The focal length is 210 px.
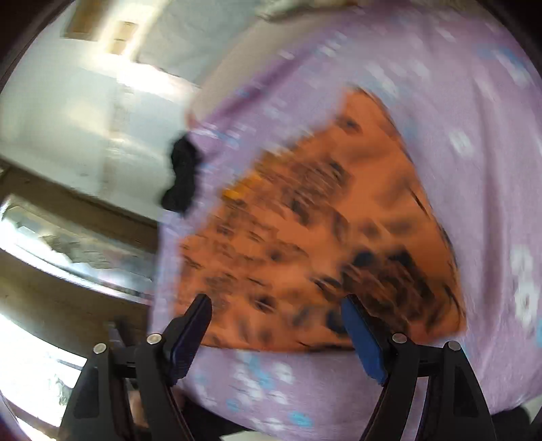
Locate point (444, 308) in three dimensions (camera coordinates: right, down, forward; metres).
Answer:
(0.098, 0.040, 0.085)

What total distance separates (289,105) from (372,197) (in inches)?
13.69

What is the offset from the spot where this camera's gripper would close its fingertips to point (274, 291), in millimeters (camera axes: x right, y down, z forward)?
(-1, 9, 49)

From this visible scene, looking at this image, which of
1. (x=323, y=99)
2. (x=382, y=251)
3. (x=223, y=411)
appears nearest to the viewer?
(x=382, y=251)

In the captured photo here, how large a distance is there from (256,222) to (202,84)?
26.75 inches

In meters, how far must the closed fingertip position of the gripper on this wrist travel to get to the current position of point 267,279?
0.064

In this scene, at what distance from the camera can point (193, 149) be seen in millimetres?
693

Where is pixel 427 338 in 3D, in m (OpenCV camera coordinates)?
(0.093, 0.060, 0.090)

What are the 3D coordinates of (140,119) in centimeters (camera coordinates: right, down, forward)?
(-67.5, -59.8, 76.1)

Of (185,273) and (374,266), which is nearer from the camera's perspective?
(374,266)

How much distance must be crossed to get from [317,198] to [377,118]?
0.317 feet

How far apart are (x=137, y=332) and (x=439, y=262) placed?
52.37 inches

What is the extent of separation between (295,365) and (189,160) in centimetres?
76.2

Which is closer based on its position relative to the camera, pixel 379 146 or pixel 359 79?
pixel 379 146

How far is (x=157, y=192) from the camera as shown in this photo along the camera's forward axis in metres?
1.204

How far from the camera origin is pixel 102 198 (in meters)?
1.049

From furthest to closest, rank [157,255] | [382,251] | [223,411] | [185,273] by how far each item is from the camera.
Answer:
[157,255], [185,273], [223,411], [382,251]

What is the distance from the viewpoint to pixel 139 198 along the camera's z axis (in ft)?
4.019

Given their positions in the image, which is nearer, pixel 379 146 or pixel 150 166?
pixel 379 146

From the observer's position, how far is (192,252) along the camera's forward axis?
0.413 meters

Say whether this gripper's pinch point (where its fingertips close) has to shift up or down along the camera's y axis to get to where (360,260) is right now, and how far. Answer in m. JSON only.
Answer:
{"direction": "up", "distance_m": 0.022}

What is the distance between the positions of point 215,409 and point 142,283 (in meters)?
1.137

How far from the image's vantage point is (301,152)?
9.84 inches

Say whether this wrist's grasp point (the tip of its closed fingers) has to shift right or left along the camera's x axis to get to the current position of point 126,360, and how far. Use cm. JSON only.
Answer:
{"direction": "left", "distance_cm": 6.1}

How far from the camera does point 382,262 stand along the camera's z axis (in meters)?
0.118

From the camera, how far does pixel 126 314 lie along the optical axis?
0.925 m

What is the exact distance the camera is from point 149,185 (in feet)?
3.773
